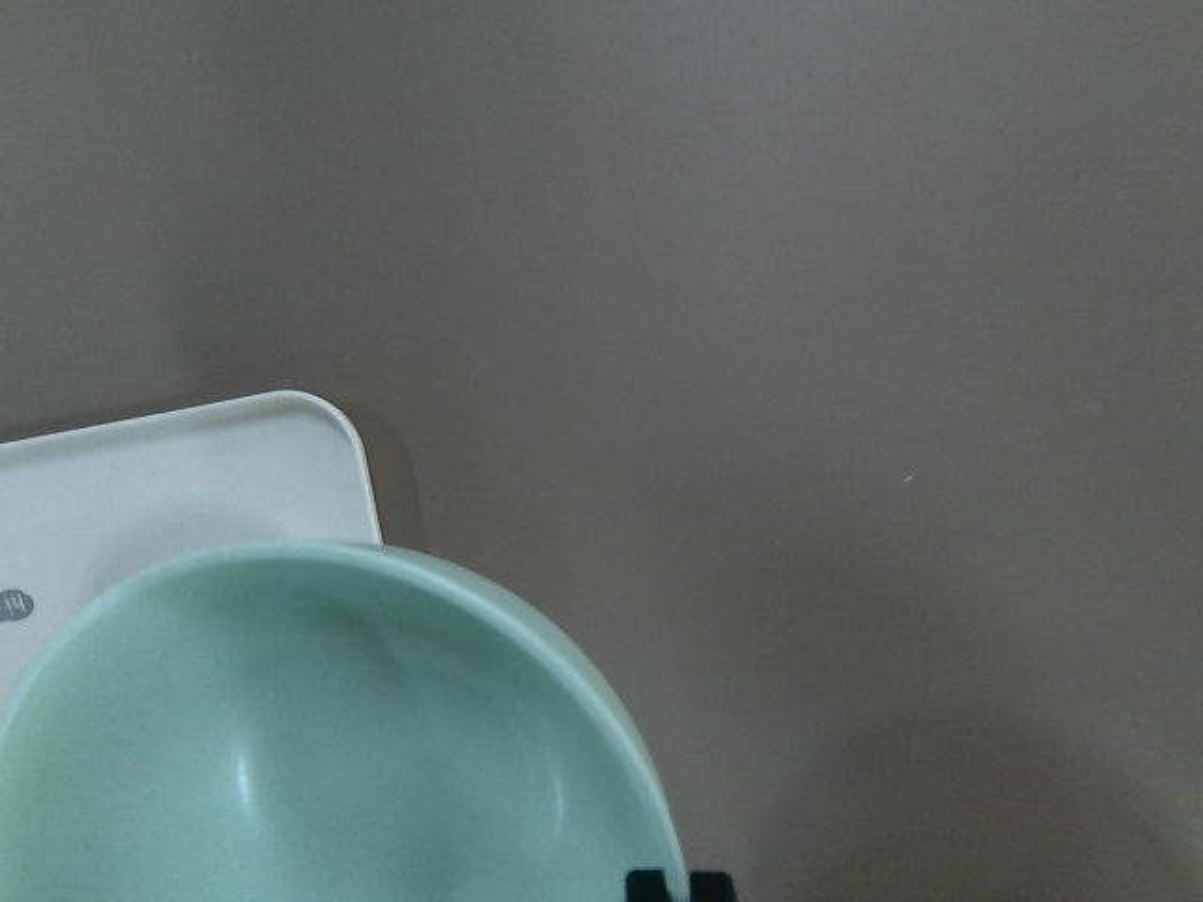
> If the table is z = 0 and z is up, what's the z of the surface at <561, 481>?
It's 0.000 m up.
